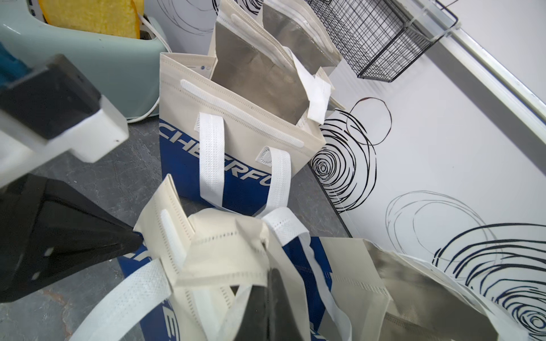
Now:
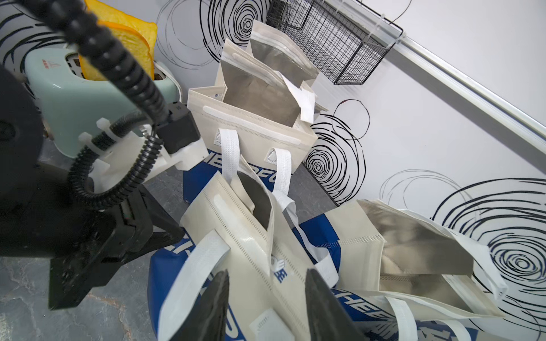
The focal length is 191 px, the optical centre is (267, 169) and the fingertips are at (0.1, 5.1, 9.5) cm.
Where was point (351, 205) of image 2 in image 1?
[353, 241]
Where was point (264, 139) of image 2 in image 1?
[257, 135]
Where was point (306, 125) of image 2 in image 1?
[314, 124]
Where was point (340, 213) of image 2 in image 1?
[338, 245]
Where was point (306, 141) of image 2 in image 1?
[311, 145]
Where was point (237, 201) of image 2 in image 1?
[187, 227]
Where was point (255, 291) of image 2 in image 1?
out of view
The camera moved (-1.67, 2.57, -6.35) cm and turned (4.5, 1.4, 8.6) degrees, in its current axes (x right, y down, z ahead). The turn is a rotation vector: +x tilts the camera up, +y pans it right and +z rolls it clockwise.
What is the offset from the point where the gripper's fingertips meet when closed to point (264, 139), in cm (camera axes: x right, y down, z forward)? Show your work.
In image 1: (257, 135)
Lens distortion: small
Without the rotation = (257, 135) rotated by (-4.5, -1.4, -8.6) degrees = (249, 152)
Disparity in x = 249 - 264 = -15 px
Pixels from centre = 249 - 267 = -18 px
Depth = (focal length * move right - pixels from centre * move ahead) / disparity = (191 * (-1.67) - (-18) * (-6.35)) / (-15) = (-318.97 - 114.3) / (-15) = -433.27 / (-15) = 28.9 cm
Right of the camera: about -0.5 cm
Down from the camera: about -4.2 cm
From the fingertips = (right, down, depth) - fingertips = (-0.5, -4.2, 28.9) - (0.1, 5.1, 9.5) = (-0.6, -9.3, 19.4) cm
Is that point where the fingertips would close? no
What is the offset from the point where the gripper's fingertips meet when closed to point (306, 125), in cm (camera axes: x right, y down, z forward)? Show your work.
In image 1: (314, 124)
Lens distortion: small, but non-square pixels can throw off triangulation
Depth by eye: about 31.6 cm
Right of the camera: about 6.6 cm
Down from the camera: about -6.9 cm
From the fingertips = (right, down, depth) - fingertips = (6.6, -6.9, 31.6) - (0.1, 5.1, 9.5) = (6.5, -12.0, 22.1) cm
Is that point where the fingertips would close? no
